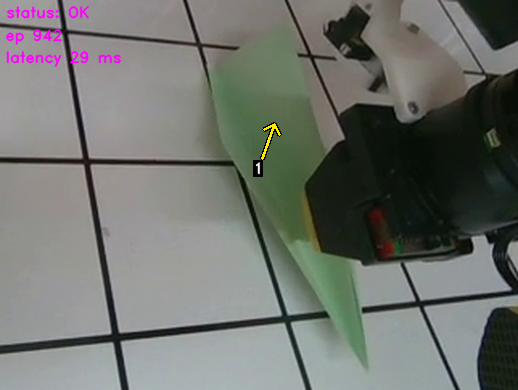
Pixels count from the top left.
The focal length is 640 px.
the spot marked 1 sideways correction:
right: 7.0 cm
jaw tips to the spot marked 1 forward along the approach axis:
31.0 cm
